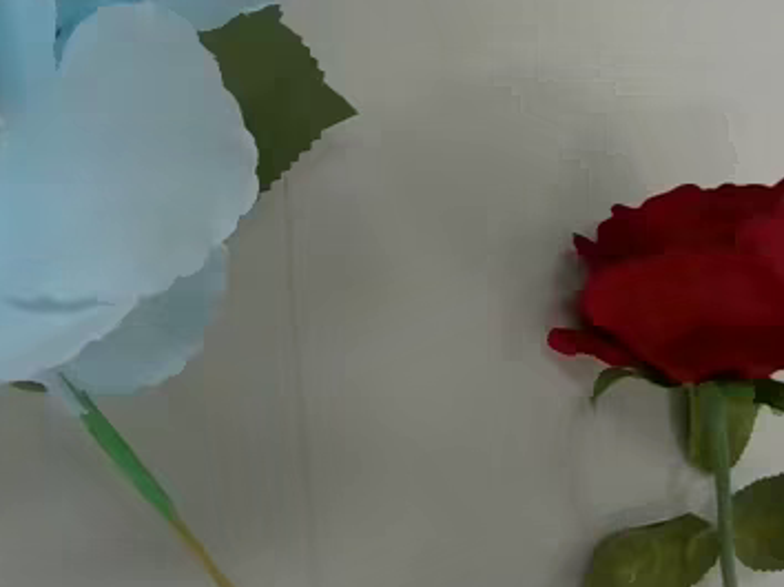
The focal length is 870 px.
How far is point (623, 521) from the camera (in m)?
0.311
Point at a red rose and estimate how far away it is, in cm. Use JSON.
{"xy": [685, 282], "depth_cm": 25.9}
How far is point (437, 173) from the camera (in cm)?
28.8
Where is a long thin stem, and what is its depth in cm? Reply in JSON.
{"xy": [716, 410], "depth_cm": 31.1}
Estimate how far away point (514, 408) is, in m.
0.294
